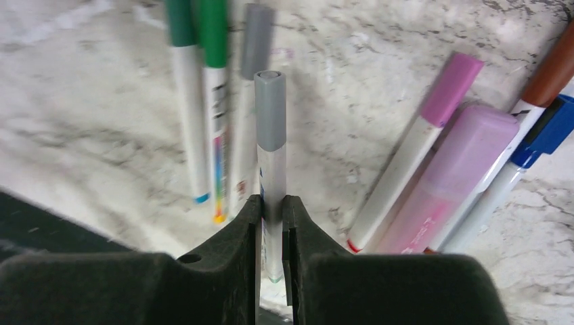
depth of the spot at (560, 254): 17.2 centimetres.
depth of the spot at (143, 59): 14.8 centimetres.
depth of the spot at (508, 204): 15.9 centimetres.
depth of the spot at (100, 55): 15.0 centimetres.
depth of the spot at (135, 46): 14.4 centimetres.
